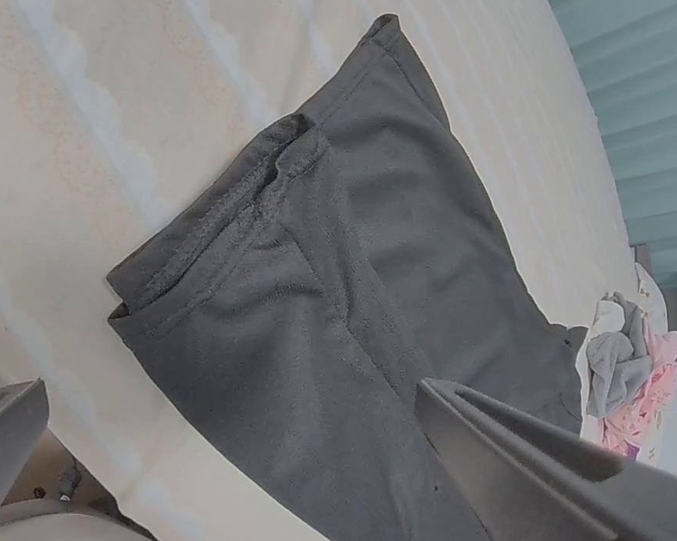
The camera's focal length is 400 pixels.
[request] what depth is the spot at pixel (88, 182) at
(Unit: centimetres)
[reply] 13.1 cm
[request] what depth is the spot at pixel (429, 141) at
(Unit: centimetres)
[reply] 28.7 cm
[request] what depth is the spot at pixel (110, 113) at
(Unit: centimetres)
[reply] 13.5 cm
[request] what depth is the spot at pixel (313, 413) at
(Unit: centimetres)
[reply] 19.7 cm
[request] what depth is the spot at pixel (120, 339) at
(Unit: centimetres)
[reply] 14.4 cm
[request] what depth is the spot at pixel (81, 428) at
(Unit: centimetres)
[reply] 14.5 cm
